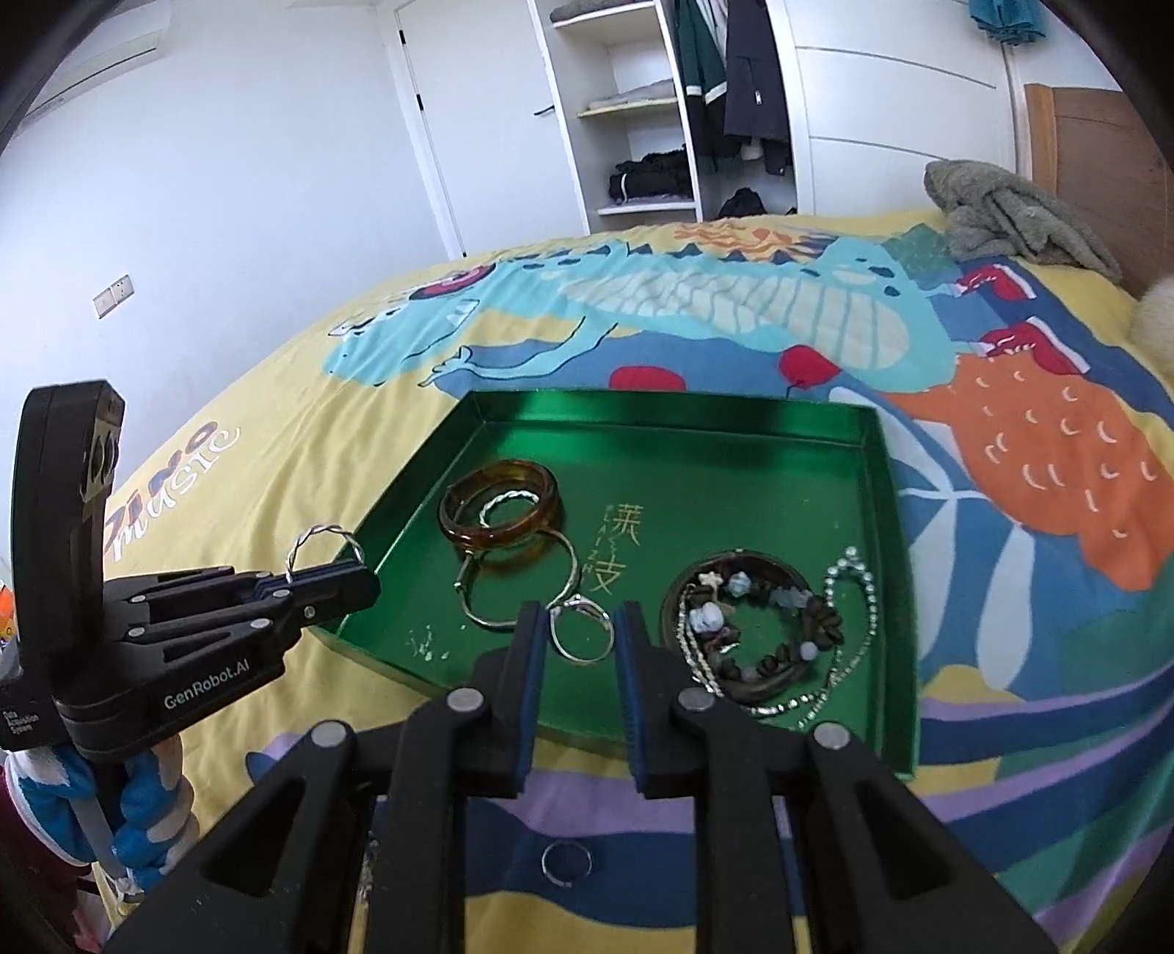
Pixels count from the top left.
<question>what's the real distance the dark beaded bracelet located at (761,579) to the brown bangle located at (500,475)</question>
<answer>approx. 17.8 cm</answer>
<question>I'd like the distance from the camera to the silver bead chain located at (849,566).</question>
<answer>approx. 19.8 cm</answer>
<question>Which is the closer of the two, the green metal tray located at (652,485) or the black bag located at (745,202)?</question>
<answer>the green metal tray</answer>
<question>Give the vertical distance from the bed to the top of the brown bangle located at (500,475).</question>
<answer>approx. 1.8 cm</answer>
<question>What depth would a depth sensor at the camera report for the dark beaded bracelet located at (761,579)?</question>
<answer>approx. 20.2 cm</answer>
